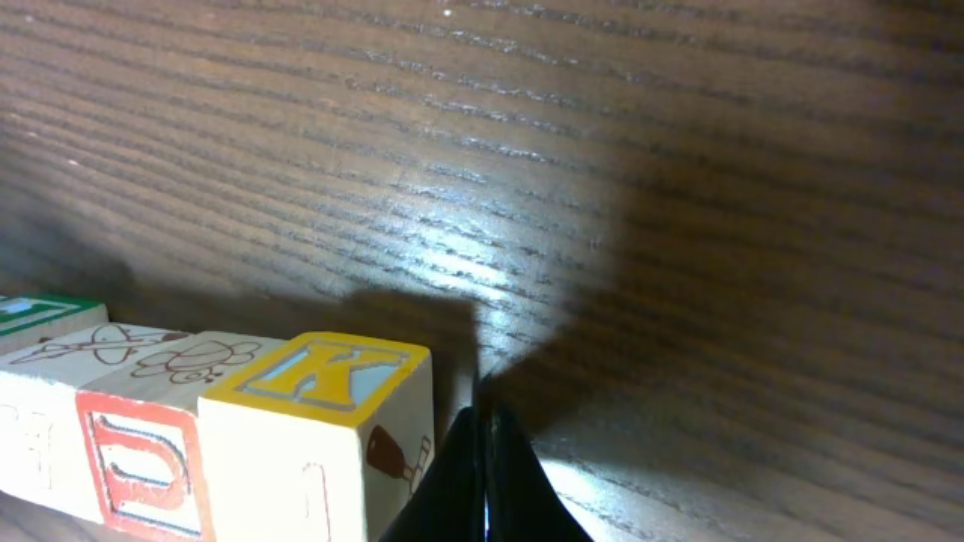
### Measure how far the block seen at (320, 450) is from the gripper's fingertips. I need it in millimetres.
33

